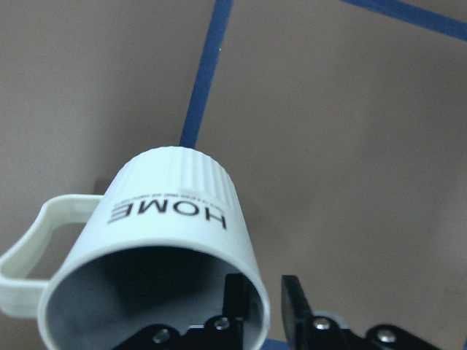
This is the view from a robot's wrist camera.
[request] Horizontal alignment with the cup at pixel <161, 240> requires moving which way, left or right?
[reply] left
